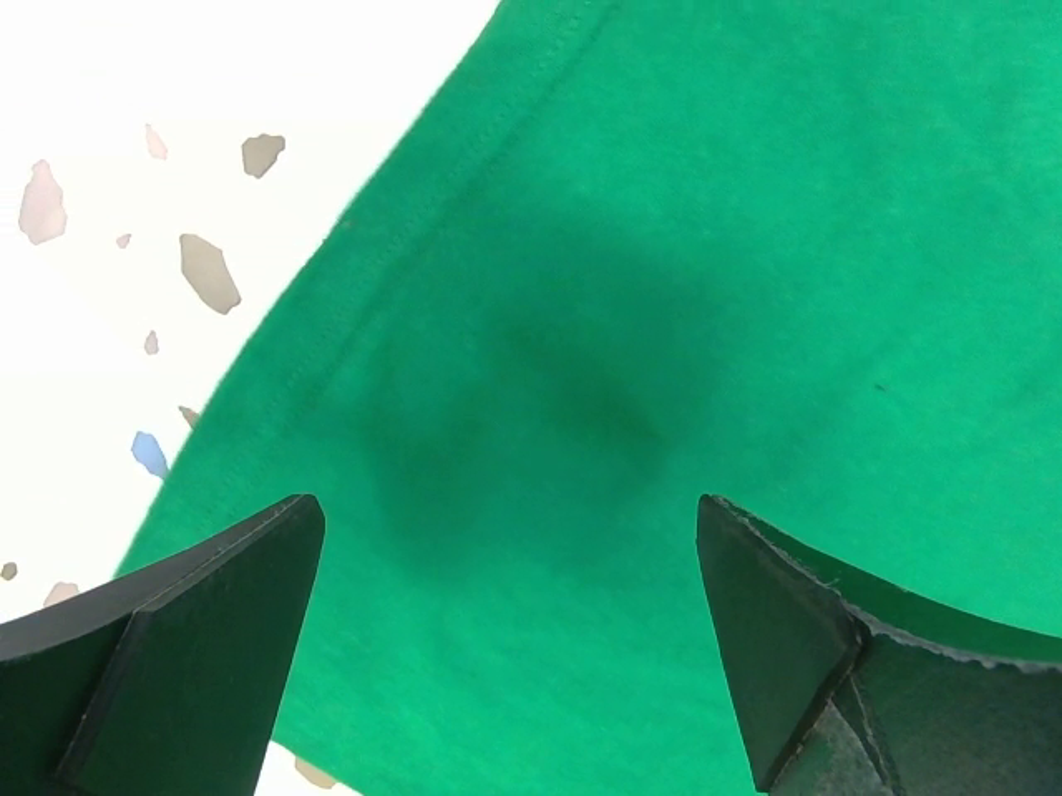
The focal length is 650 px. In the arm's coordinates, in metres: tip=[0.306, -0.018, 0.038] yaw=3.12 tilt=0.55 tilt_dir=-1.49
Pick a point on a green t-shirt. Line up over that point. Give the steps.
Green t-shirt: at (684, 249)
Where the gripper would land: (515, 465)
Gap right in the picture ≈ 0.040 m
Gap up in the picture ≈ 0.058 m
Picture right, in the arm's axes = (cos(yaw), sin(yaw)) = (cos(3.12), sin(3.12)) = (-1.000, 0.022)
Picture up, in the arm's axes = (-sin(yaw), cos(yaw)) = (-0.022, -1.000)
Move = gap right · picture right + gap up · picture up = 0.040 · (-1.000, 0.022) + 0.058 · (-0.022, -1.000) = (-0.041, -0.057) m
Target = tip + move = (0.306, -0.018) + (-0.041, -0.057) = (0.265, -0.075) m
Length of the move = √((-0.041)² + (-0.057)²) = 0.070 m
Lined up before moving (within 0.02 m)? 0.070 ≥ 0.02, so no
